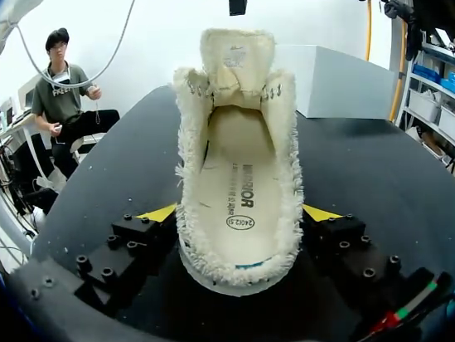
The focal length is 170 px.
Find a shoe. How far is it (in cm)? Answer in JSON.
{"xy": [240, 207], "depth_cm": 11.4}
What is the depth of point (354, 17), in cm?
83.2
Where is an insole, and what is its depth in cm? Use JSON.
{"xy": [238, 189], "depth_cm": 12.8}
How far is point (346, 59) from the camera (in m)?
0.265
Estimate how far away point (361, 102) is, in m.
0.326
